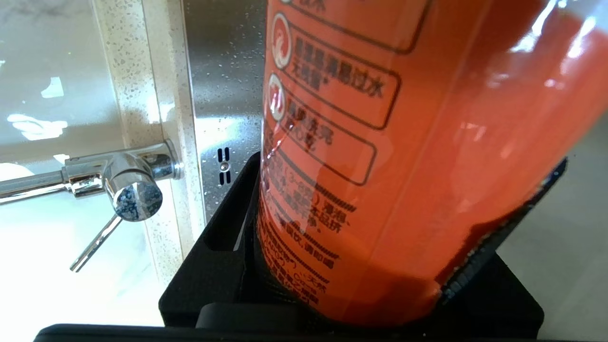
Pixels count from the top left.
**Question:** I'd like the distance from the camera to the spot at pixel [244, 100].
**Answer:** ~0.365 meters.

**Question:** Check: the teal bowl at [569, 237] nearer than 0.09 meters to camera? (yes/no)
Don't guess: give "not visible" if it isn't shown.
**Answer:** not visible

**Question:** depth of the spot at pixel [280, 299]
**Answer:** ~0.075 meters.

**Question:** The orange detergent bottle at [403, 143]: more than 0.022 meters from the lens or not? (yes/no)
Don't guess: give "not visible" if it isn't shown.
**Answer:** Yes.

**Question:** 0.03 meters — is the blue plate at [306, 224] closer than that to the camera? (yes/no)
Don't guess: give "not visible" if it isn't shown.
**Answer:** not visible

